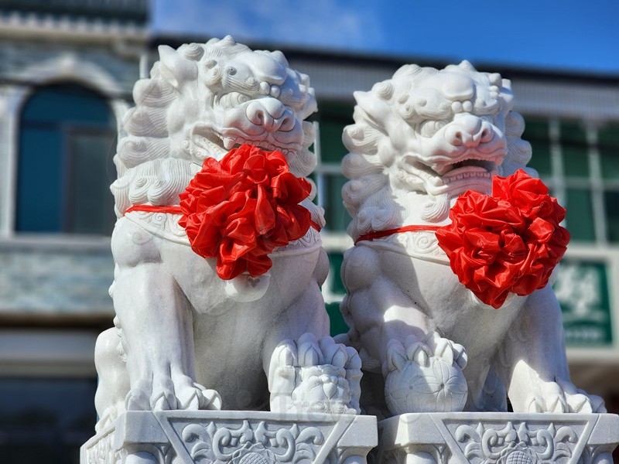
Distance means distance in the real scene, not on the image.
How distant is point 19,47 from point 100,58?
653 mm

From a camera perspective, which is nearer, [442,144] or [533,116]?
[442,144]

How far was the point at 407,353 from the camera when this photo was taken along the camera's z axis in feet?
6.29

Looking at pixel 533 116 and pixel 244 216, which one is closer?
pixel 244 216

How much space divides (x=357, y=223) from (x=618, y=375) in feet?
21.0

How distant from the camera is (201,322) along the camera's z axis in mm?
1890

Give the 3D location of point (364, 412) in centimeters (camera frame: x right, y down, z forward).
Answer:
(12, 41, 212)

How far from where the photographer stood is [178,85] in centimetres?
202

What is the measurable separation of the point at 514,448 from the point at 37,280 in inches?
235

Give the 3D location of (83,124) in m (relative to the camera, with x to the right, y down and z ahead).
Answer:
(-1.87, -0.89, 7.74)

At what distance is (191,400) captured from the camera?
1.71 meters

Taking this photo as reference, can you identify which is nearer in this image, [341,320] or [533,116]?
[341,320]

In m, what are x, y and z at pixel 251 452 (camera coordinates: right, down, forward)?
(-0.10, 0.40, 1.68)

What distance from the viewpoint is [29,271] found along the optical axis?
7.25m

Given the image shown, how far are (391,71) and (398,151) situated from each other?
5.54 metres

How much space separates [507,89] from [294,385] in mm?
906

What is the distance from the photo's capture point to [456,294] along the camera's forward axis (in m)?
2.01

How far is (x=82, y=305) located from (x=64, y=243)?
53 cm

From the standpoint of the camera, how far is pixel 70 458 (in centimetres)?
717

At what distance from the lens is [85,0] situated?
7641 mm

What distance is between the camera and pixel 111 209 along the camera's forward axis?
7.60 metres

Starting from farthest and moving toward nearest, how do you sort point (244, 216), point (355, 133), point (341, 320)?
point (341, 320)
point (355, 133)
point (244, 216)

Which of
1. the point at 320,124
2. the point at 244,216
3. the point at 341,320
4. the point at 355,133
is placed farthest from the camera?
the point at 320,124
